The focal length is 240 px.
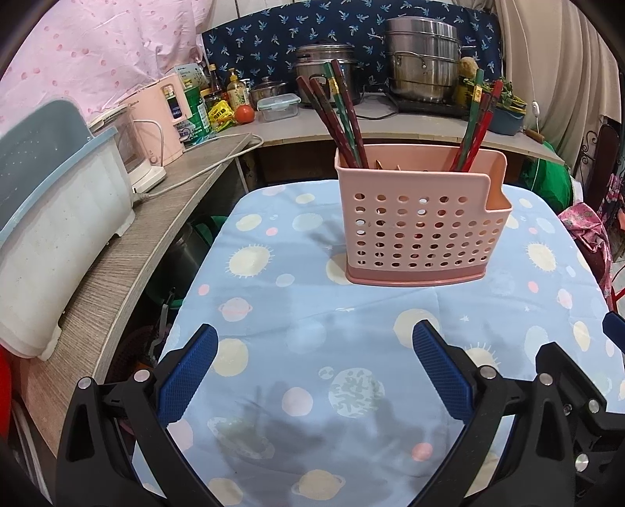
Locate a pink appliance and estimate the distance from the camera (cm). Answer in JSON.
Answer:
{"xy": [163, 116], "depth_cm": 47.6}

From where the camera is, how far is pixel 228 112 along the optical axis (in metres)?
0.790

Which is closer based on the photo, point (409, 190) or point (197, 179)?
point (409, 190)

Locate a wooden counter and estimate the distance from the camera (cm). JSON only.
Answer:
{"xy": [116, 250], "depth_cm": 30.2}

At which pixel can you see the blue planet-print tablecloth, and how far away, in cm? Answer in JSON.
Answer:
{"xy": [312, 331], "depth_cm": 24.6}

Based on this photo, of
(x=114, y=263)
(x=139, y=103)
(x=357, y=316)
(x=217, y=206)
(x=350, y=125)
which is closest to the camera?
(x=350, y=125)

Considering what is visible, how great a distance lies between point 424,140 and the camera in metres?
0.551

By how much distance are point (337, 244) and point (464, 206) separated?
185 millimetres

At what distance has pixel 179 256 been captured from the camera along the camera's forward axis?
512 millimetres

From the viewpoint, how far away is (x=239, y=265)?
1.090 feet

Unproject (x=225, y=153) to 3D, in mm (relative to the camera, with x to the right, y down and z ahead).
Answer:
(-203, -231, 497)

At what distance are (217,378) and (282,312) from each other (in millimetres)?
107

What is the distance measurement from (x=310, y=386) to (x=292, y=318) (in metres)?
0.082

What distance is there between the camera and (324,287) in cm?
28.6

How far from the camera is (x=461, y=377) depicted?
63mm

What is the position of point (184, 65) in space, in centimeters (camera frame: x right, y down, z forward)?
(-58.8, -85.6, 72.4)

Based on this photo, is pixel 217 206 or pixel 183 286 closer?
pixel 183 286

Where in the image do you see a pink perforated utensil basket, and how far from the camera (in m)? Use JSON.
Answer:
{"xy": [418, 230], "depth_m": 0.212}

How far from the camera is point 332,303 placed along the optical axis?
0.878ft

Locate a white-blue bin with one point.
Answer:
(51,219)

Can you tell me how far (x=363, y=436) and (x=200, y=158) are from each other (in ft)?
2.012

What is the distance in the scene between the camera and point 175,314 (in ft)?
1.604
